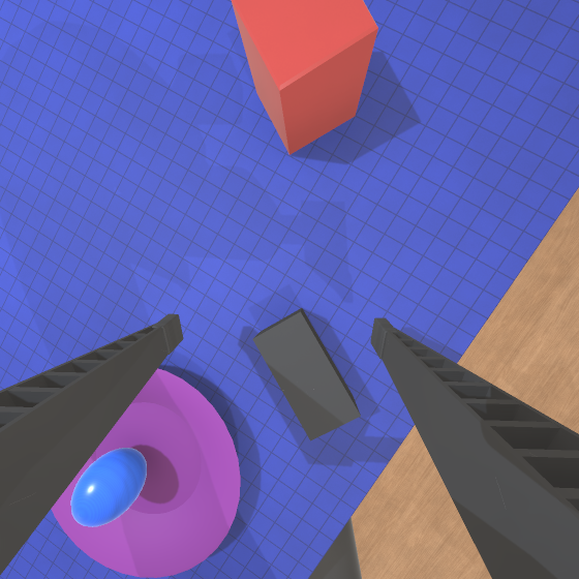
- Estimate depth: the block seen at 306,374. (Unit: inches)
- 5.1 in
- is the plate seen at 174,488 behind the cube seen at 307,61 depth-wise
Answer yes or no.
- yes
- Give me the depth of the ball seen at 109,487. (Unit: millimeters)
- 130 mm
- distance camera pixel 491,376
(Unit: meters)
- 0.805 m
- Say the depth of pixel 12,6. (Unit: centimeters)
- 17.0 cm
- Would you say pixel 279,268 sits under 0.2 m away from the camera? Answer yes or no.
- yes
